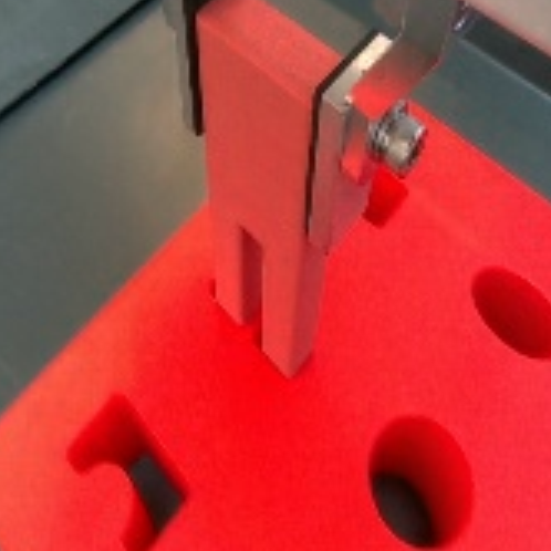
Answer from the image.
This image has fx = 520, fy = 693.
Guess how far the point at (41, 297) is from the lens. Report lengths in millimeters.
263

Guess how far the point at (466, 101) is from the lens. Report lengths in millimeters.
332

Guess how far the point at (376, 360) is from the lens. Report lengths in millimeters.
200

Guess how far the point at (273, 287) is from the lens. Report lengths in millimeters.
163

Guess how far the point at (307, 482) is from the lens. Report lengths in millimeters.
180

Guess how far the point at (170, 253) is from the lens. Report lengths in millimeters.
218

